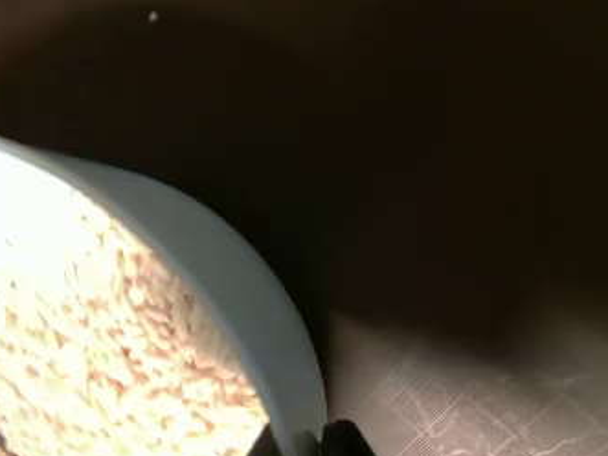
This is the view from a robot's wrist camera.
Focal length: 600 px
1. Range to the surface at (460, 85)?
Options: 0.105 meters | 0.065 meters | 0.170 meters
0.105 meters
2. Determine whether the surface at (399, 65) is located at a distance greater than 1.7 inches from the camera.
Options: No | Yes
Yes
